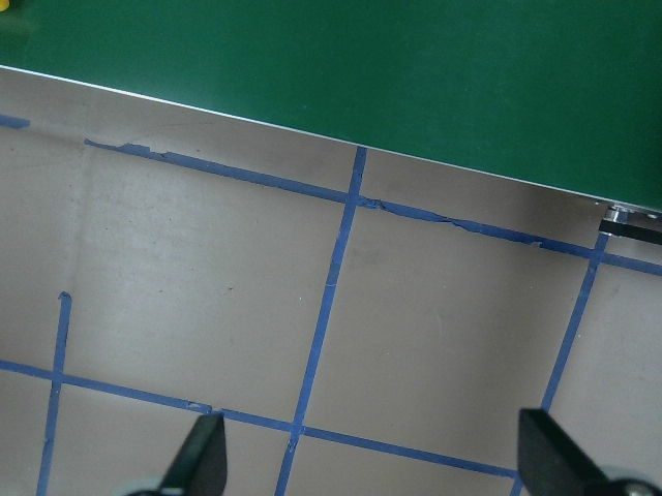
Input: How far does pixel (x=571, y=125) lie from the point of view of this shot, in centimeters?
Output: 36.3 centimeters or so.
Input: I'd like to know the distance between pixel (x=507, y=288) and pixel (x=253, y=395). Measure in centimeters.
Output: I get 27.1 centimeters.
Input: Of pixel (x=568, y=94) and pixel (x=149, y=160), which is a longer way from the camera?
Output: It's pixel (x=149, y=160).
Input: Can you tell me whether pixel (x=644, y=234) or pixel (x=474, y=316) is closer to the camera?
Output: It's pixel (x=644, y=234).
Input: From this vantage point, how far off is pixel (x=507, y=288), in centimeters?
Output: 46.2 centimeters.
